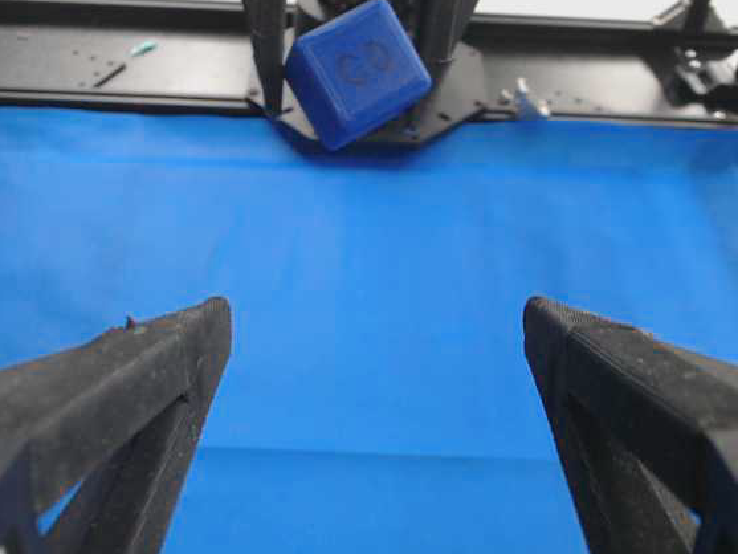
[INFO] depth to the spot at (175, 137): 683 mm
[INFO] depth to the spot at (1, 400): 103 mm
[INFO] depth to the spot at (465, 248): 613 mm
[INFO] depth to the spot at (47, 342): 536 mm
[INFO] depth to the spot at (604, 400): 120 mm
[INFO] depth to the spot at (27, 465): 91 mm
[INFO] lens-to-spot at (102, 145) distance: 672 mm
